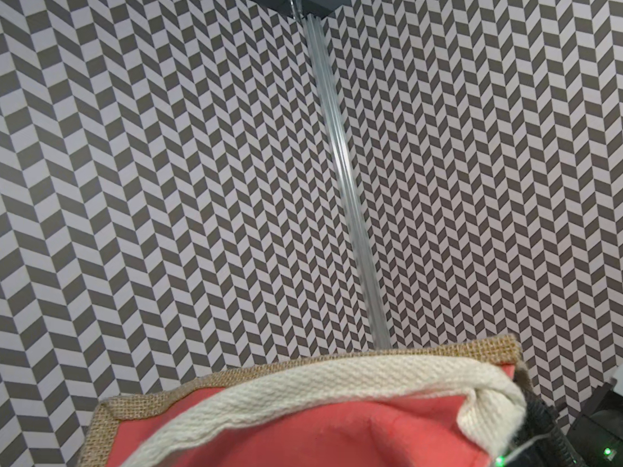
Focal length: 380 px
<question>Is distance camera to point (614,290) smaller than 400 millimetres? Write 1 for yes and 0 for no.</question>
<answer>0</answer>
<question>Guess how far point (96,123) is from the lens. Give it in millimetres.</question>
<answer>~636 millimetres</answer>
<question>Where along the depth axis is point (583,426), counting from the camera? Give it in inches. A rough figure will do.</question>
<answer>~8 inches</answer>
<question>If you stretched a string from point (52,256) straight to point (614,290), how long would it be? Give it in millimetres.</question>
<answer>~850 millimetres</answer>
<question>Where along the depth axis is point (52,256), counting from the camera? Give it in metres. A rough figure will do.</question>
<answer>~0.57 metres</answer>
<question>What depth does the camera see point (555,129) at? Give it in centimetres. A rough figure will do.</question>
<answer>~61 centimetres</answer>
